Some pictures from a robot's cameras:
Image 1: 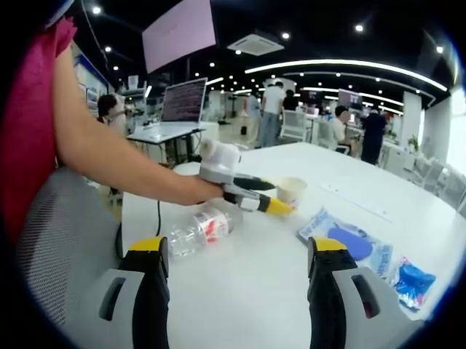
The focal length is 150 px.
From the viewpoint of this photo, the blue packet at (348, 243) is 0.215 m away.
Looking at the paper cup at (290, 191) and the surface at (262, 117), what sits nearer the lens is the paper cup at (290, 191).
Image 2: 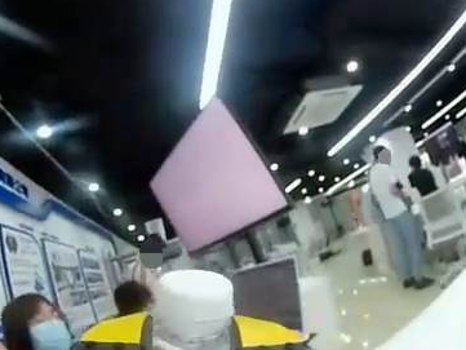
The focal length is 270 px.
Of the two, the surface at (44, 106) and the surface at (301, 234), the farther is the surface at (301, 234).
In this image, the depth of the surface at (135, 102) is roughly 2.460 m.
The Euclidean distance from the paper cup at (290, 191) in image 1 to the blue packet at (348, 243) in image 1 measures 0.169 m.
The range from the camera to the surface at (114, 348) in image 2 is 0.071 m.
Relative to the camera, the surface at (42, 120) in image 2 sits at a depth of 2.069 m.
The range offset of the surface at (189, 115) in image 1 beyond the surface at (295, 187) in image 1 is 0.368 m.
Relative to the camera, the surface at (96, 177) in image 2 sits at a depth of 3.364 m.
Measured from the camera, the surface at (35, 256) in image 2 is 1.906 m away.
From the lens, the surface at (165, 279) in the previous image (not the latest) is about 0.072 m away.
